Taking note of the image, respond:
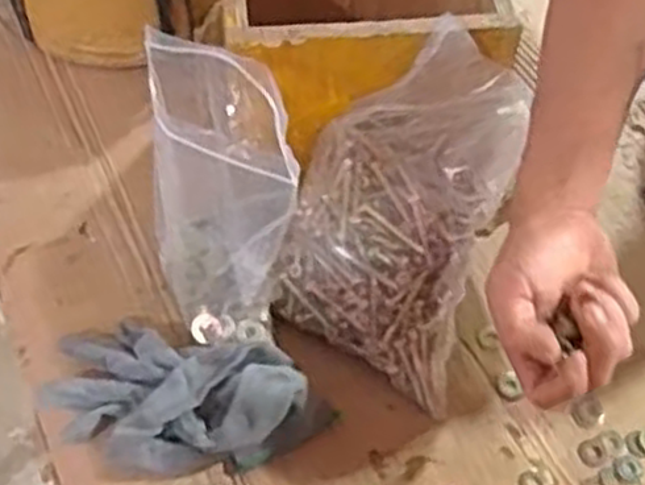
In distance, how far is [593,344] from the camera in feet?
1.808

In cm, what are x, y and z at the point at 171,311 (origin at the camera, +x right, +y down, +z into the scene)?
(-11.2, 5.1, 69.4)

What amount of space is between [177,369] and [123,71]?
355 millimetres

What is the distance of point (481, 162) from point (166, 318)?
259mm

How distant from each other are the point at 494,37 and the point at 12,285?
41.4cm

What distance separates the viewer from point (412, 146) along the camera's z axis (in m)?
0.675

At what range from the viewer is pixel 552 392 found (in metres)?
0.551

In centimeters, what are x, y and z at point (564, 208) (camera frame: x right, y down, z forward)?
(15.4, -2.1, 58.5)

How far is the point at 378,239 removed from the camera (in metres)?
0.638

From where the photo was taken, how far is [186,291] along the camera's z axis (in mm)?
690

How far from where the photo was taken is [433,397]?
651 millimetres

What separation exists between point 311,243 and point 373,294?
0.200 feet

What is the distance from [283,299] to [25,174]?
10.59 inches

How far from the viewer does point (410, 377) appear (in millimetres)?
650

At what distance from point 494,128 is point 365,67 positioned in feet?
0.342

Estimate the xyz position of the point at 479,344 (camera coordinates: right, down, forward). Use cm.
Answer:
(11.8, 7.6, 69.5)

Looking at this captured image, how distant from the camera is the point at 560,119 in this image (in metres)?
0.610

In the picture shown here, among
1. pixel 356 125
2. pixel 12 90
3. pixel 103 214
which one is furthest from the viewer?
pixel 12 90

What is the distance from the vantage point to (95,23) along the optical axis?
83.1 cm

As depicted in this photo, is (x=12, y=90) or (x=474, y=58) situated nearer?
(x=474, y=58)

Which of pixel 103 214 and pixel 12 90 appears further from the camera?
pixel 12 90

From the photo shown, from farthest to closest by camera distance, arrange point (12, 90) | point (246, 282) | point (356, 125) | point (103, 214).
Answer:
point (12, 90), point (103, 214), point (356, 125), point (246, 282)
